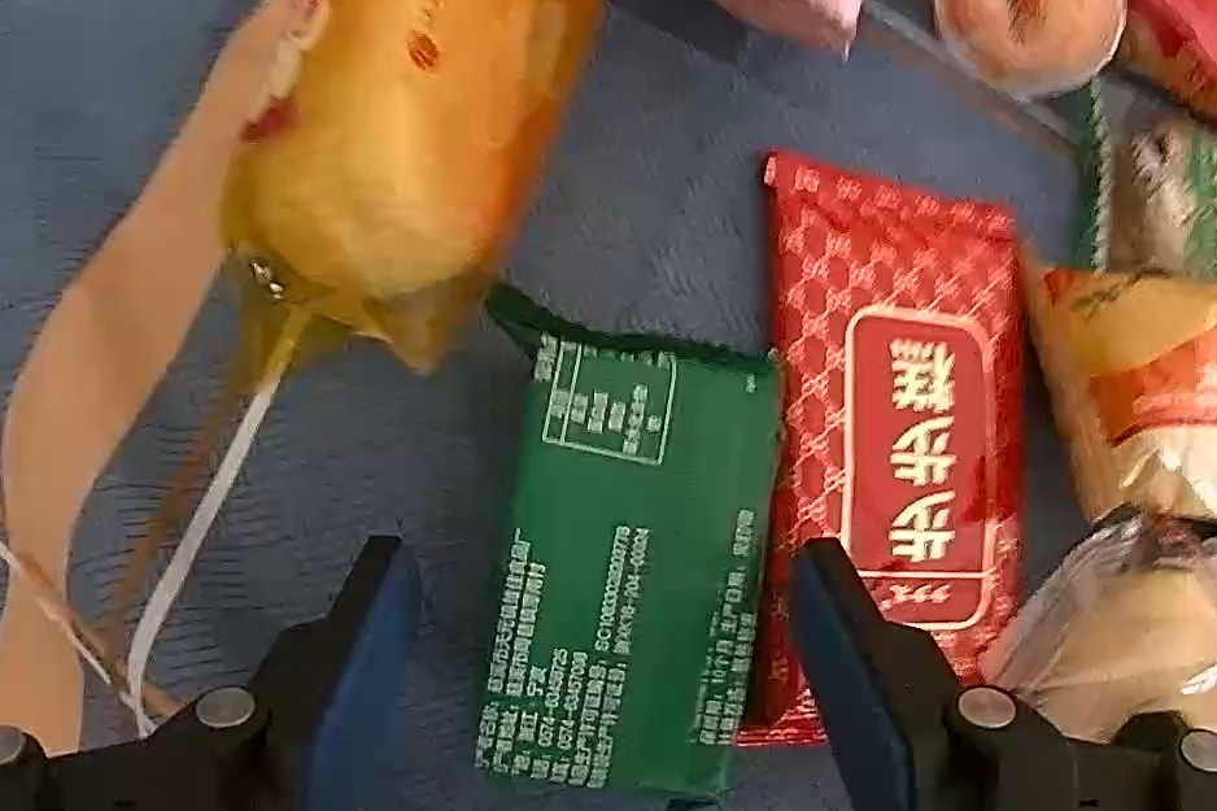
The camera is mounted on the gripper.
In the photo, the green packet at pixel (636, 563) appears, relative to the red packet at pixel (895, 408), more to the left.
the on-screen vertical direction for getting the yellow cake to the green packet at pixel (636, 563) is down
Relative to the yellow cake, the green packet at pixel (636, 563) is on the right in the image.
